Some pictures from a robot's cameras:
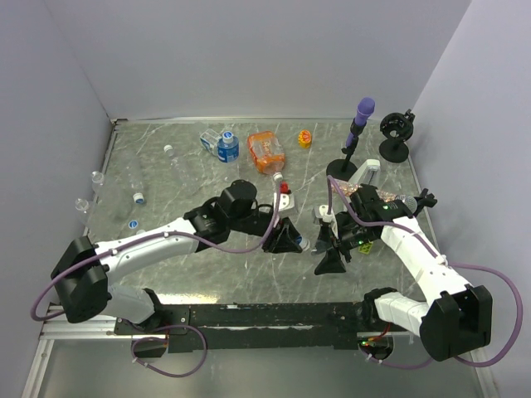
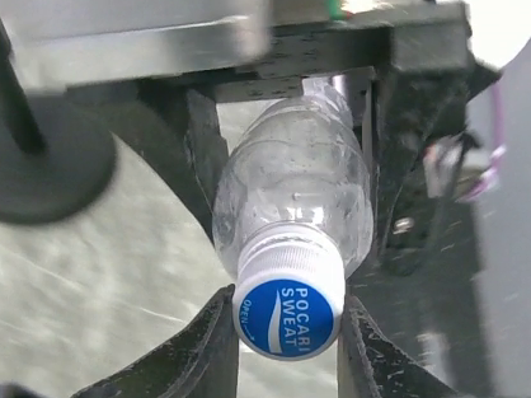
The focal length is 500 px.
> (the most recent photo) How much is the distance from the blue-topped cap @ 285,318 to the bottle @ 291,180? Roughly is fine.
53 mm
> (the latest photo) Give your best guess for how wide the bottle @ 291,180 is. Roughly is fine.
58 mm
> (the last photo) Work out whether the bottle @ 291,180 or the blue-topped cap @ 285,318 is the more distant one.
the bottle
